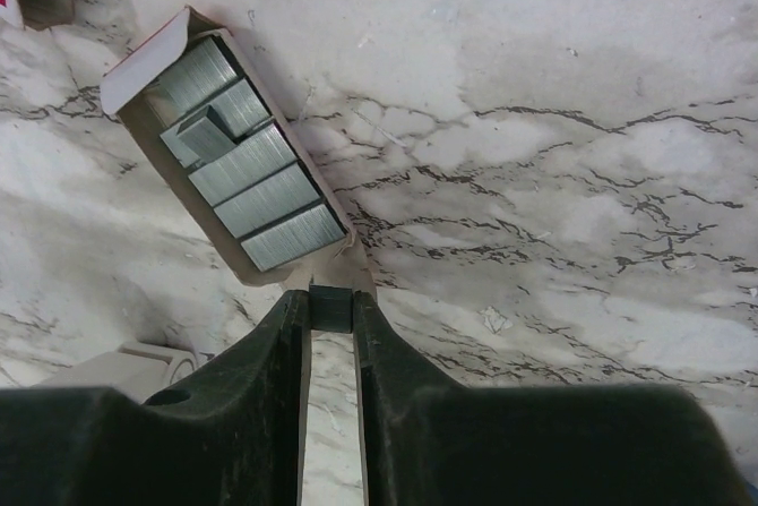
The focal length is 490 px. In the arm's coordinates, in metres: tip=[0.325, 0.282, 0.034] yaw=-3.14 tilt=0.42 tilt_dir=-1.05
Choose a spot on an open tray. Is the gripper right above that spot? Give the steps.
Open tray: pixel (311, 265)
Spot straight below the gripper: (331, 299)
Gap right in the image: about -0.009 m
Gap up in the image: about 0.004 m
Image right, in the arm's axes = (cos(yaw), sin(yaw)) = (cos(-3.14), sin(-3.14)) = (-1.000, -0.002)
Image up, in the arm's axes = (-sin(yaw), cos(yaw)) = (0.002, -1.000)
Move = gap right * image right + gap up * image up = -0.009 * (-1.000, -0.002) + 0.004 * (0.002, -1.000) = (0.009, -0.004) m
New position = tip + move = (0.325, 0.282) + (0.009, -0.004) = (0.334, 0.278) m
Distance to move = sqrt(0.009^2 + (-0.004)^2) = 0.010 m
Lined up (within 0.02 m)? 0.010 < 0.02, so yes
